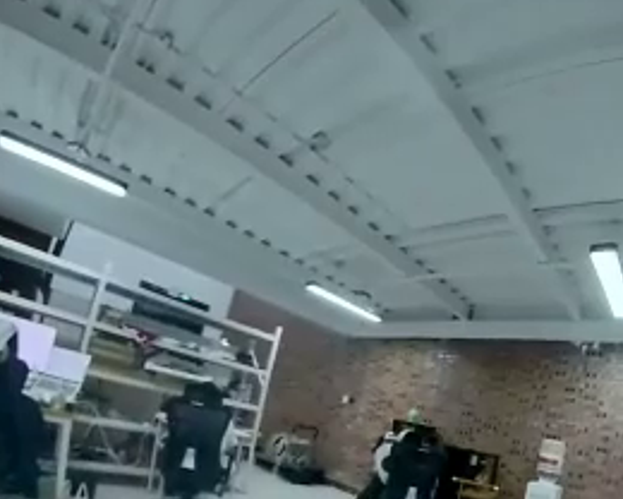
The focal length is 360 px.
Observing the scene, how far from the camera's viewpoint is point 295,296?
5.171 meters

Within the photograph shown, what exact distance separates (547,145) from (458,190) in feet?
2.492

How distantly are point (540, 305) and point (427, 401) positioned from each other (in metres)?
1.861

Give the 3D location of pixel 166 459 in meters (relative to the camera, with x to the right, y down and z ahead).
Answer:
(-1.202, 1.457, 2.504)

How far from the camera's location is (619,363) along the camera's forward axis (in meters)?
2.574

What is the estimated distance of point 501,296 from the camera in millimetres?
3744

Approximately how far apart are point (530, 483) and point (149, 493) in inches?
143.09

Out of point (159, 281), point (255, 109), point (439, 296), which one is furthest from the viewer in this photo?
point (159, 281)

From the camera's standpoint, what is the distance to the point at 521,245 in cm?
280.1

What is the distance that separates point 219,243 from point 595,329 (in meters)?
4.244

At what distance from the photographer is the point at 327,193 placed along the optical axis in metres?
3.206

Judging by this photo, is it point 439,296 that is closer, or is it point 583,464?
point 583,464

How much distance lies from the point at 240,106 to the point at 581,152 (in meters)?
2.120

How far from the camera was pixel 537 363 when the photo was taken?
324.9 cm

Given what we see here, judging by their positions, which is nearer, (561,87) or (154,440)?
(561,87)

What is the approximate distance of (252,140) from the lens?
113.29 inches

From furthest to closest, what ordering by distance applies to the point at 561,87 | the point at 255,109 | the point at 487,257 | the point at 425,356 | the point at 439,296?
the point at 425,356, the point at 439,296, the point at 487,257, the point at 255,109, the point at 561,87

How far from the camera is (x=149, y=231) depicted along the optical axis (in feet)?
13.933

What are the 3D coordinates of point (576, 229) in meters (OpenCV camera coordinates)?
(1.896, -0.295, 2.311)

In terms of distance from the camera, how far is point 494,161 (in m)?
2.060

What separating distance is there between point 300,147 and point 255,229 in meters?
1.639

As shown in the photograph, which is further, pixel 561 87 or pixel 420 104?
pixel 420 104

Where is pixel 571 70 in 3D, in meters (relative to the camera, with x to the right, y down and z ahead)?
(1.099, -0.950, 1.475)
